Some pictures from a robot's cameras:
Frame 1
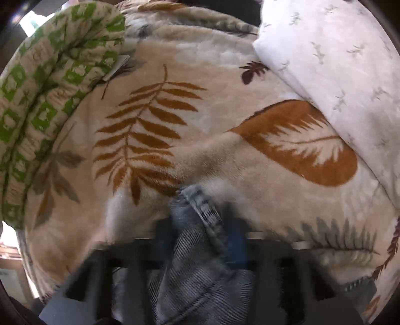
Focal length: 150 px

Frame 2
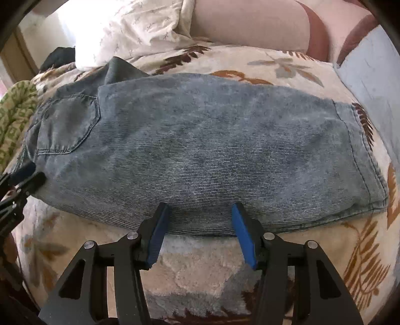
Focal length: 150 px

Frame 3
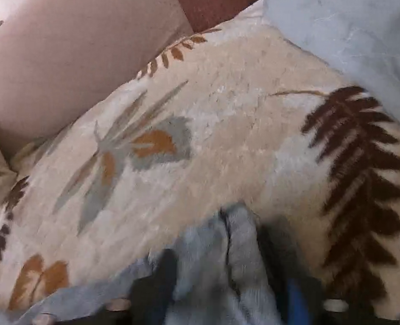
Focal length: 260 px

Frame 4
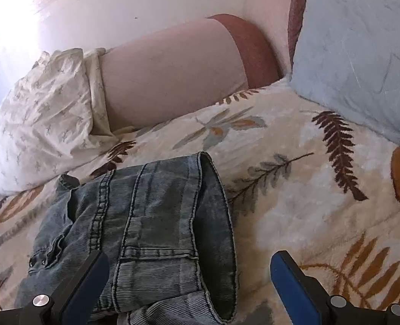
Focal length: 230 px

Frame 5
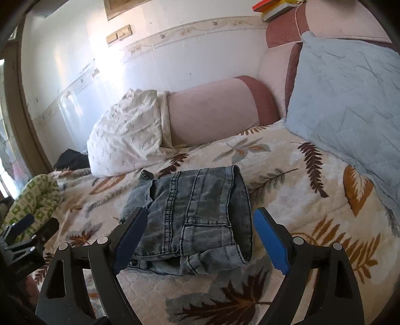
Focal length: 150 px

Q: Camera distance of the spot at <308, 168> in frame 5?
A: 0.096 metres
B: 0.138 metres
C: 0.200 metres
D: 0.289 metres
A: D
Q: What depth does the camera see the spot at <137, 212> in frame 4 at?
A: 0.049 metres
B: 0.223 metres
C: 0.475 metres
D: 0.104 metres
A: B
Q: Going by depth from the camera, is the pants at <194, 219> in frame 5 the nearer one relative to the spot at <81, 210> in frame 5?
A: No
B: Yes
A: B
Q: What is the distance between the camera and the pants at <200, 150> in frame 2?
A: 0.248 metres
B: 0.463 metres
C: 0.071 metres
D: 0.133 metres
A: D
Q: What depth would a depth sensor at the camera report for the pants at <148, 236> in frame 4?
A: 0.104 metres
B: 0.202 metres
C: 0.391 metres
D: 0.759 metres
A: B
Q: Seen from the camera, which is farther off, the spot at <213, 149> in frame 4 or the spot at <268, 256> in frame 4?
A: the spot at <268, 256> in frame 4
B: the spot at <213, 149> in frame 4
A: B
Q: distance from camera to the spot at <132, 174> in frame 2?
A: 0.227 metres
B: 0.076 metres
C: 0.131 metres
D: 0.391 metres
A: C
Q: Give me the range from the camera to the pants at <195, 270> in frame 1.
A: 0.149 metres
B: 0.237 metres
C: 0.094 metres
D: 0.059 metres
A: C
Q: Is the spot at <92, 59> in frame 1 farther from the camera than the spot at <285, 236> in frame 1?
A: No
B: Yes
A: B
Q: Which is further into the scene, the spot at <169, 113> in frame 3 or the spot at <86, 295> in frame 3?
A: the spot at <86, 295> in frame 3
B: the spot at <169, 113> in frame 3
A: B
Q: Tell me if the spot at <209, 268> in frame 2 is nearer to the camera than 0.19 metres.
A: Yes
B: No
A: A
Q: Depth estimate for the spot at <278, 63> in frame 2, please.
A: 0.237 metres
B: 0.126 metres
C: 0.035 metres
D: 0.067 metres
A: A
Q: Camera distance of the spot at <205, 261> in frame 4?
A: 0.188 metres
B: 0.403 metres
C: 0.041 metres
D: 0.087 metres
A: A
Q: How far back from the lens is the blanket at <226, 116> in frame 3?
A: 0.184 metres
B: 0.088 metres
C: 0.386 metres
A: A
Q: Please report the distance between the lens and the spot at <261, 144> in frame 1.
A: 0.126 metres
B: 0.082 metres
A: A
